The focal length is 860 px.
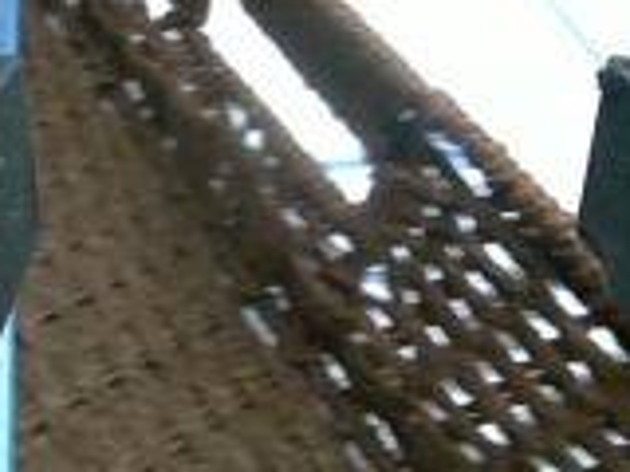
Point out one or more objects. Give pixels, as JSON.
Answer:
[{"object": "basket wall", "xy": [309, 104]}]

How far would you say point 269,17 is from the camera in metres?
0.23

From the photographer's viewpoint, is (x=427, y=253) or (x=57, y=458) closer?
(x=427, y=253)

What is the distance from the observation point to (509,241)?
0.19 metres

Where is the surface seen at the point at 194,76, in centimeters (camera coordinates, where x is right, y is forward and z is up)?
(-3.8, 26.3, 5.0)

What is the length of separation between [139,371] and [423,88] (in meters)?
0.12

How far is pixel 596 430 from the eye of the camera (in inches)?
7.51

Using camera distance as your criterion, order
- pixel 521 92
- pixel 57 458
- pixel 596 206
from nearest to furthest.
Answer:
pixel 596 206
pixel 57 458
pixel 521 92

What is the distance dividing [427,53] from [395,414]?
0.629ft

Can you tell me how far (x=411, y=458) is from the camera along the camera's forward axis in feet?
0.82

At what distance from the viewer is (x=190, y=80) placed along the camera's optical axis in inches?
10.39

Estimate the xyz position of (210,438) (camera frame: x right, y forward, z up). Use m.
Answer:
(-0.031, 0.250, -0.059)

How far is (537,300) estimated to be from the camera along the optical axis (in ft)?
0.64

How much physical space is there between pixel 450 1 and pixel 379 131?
0.720ft

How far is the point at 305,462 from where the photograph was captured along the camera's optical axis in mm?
254

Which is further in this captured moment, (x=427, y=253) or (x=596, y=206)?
(x=427, y=253)

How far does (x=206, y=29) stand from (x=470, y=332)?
126 mm

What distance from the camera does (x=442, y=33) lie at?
0.39 meters
